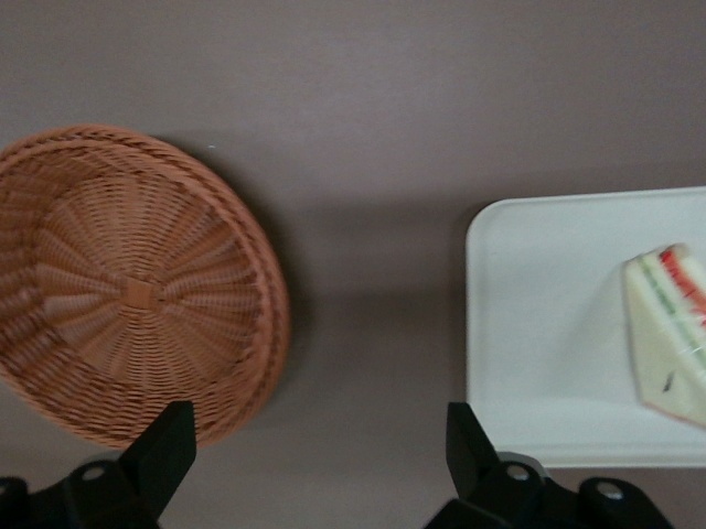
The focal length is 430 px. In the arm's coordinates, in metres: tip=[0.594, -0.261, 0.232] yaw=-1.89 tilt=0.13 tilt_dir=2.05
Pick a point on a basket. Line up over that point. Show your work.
Basket: pixel (143, 292)
Going straight down, the gripper lands at: (364, 262)
Offset right in the picture ≈ -0.205 m
Offset up in the picture ≈ -0.028 m
Picture right, in the arm's axes = (cos(yaw), sin(yaw)) = (cos(-1.89), sin(-1.89)) = (-0.314, -0.949)
Picture up, in the arm's axes = (-sin(yaw), cos(yaw)) = (0.949, -0.314)
Move = offset right * picture right + offset up * picture up = -0.205 * (-0.314, -0.949) + (-0.028) * (0.949, -0.314) = (0.038, 0.203) m
New position = tip + move = (0.594, -0.261) + (0.038, 0.203) = (0.632, -0.058) m
Distance to move = sqrt(0.038^2 + 0.203^2) = 0.207 m
Lined up before moving (within 0.02 m)? 0.207 >= 0.02, so no
